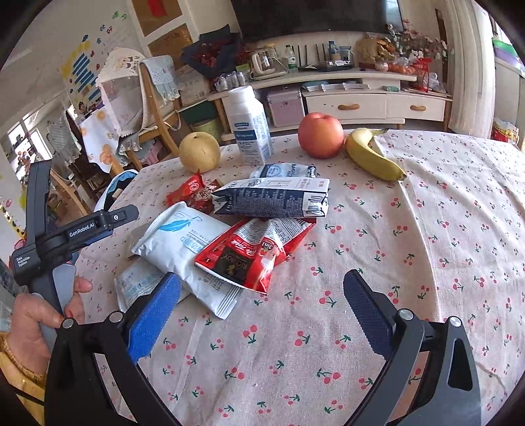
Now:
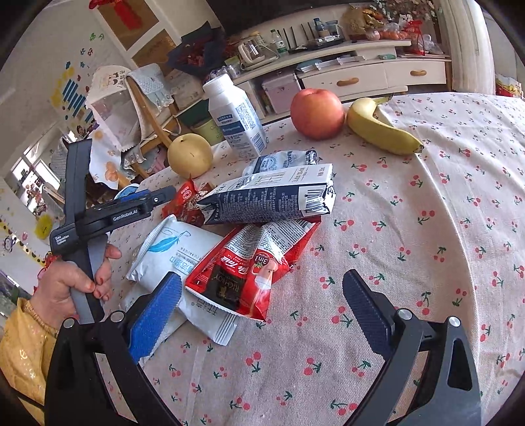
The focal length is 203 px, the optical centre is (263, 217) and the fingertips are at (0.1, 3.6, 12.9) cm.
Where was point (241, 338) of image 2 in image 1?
[240, 313]
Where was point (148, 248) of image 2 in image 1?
[159, 227]
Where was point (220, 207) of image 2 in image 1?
[234, 200]
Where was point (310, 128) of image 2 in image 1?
[313, 147]
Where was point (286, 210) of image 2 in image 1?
[292, 209]
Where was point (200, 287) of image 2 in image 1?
[210, 264]
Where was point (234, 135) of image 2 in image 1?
[246, 142]
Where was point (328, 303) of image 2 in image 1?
[317, 287]
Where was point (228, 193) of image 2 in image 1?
[243, 189]
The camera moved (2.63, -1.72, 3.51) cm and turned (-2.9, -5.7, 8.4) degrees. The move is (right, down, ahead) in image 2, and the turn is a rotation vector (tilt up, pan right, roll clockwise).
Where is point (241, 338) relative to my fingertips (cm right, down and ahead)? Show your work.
In image 1: (240, 313)
Lens distortion: too large to triangulate
Depth by eye ≈ 14.4 cm
Right of the camera ≈ -1.8 cm
Down from the camera ≈ 9.9 cm
Offset = (right, down, depth) - fingertips = (-1.8, 9.9, 14.4) - (0.1, 3.6, 12.9) = (-1.9, 6.3, 1.5) cm
Would closing now pinch that exact spot? no
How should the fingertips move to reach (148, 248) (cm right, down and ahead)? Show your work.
In image 1: (159, 227)
Lens distortion: too large to triangulate
Depth by eye ≈ 19.4 cm
Right of the camera ≈ -12.6 cm
Down from the camera ≈ 3.5 cm
Offset = (right, down, depth) - fingertips = (-12.6, 3.5, 19.4) - (0.1, 3.6, 12.9) = (-12.7, -0.1, 6.5) cm
Would closing now pinch that exact spot? no
